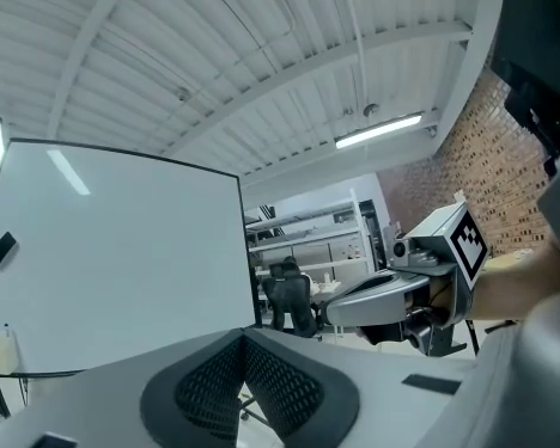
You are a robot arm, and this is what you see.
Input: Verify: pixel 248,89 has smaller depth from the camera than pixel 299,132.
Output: Yes
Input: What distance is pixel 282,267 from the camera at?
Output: 1.74 m
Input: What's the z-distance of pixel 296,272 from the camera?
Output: 1.73 m
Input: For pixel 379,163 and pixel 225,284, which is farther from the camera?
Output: Pixel 379,163
